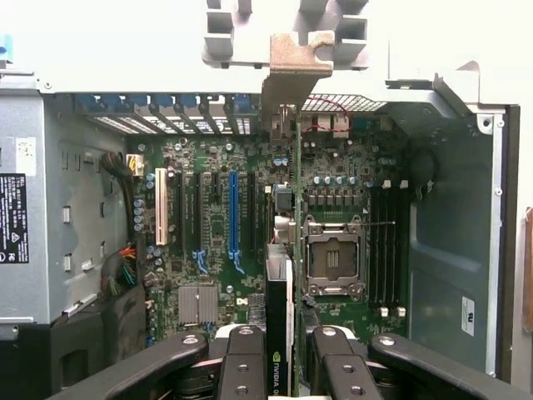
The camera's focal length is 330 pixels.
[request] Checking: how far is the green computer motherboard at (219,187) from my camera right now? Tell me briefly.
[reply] About 14.7 inches from the camera.
